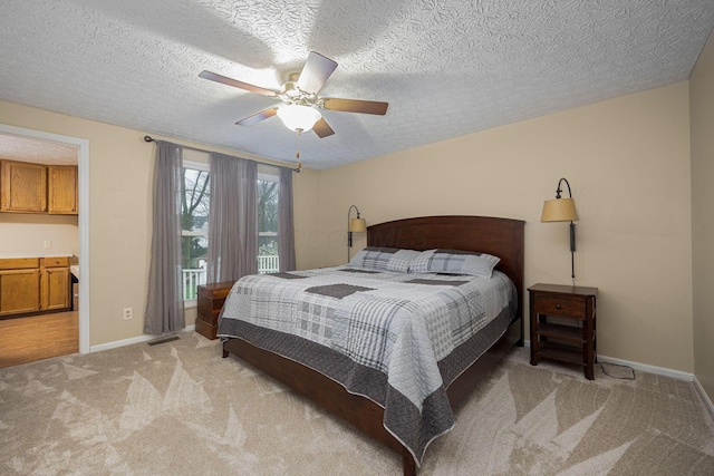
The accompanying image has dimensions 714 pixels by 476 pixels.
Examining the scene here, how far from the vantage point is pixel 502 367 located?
106 inches

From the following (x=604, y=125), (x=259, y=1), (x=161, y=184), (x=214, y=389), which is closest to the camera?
(x=259, y=1)

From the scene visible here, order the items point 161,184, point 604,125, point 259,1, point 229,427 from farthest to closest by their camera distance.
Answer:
point 161,184 > point 604,125 > point 229,427 > point 259,1

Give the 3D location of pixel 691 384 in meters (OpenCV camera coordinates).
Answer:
(2.54, 1.11, 2.33)

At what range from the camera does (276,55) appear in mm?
1993

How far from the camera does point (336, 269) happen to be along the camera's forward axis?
357 centimetres

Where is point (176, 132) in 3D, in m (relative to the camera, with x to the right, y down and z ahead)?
(-2.04, -1.20, 3.46)

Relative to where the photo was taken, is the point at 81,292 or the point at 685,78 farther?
the point at 81,292

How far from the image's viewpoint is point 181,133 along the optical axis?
350 cm

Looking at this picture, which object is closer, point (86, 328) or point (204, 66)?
point (204, 66)

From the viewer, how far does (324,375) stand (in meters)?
1.91

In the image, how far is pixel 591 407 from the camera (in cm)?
204

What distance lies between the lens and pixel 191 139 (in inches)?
147

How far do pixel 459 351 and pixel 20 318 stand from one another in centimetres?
604

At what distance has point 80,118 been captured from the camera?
3053 millimetres

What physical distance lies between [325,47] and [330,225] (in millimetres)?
3426

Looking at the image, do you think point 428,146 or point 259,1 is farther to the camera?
point 428,146

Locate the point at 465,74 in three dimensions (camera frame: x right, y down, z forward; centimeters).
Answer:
(80, -121, 225)

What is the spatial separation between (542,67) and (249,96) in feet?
7.45

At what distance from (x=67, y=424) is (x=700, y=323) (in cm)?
429

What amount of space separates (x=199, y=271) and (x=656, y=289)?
484 centimetres

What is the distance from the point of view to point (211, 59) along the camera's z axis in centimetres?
206

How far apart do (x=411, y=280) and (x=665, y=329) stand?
2068 millimetres
